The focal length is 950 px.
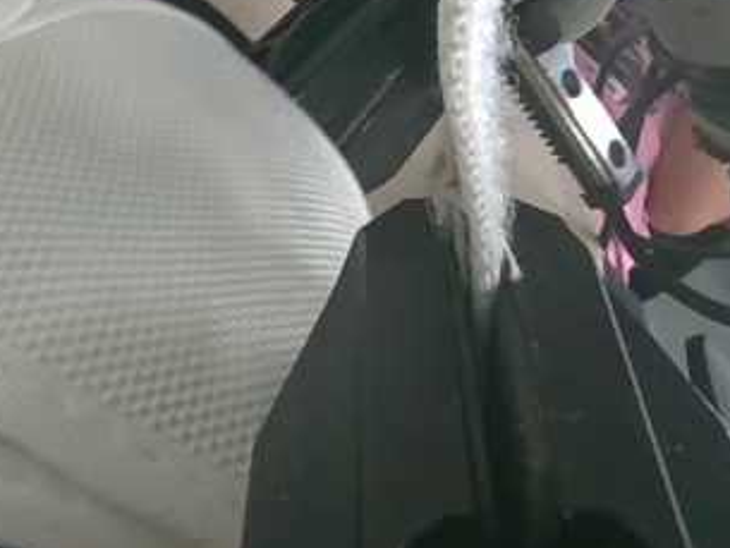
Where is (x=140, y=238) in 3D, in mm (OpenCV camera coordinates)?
(-25, -4, 104)

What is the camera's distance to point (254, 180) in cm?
12.3

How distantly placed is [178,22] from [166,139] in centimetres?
2.7

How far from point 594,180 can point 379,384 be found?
15.4 centimetres

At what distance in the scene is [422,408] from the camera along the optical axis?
0.063 meters

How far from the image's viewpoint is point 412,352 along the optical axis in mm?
66

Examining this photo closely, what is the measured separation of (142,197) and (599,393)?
0.063 metres

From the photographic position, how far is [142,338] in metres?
0.095

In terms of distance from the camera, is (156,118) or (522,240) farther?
(156,118)

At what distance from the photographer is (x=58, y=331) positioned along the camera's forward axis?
9.0 cm

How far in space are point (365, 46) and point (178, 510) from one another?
10.3 cm

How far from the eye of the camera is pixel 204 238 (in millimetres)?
110

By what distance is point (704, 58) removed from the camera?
0.927 feet

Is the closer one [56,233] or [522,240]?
[522,240]

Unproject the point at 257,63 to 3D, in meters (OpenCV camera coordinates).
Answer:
(-0.019, -0.038, 0.166)

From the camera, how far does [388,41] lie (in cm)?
17.2

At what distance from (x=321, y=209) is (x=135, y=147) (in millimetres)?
28

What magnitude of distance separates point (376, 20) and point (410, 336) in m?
0.115

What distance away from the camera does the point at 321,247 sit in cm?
12.3

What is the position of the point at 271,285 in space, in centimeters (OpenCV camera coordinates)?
(-1.1, 0.1, 11.1)

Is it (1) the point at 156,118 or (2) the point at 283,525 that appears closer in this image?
(2) the point at 283,525
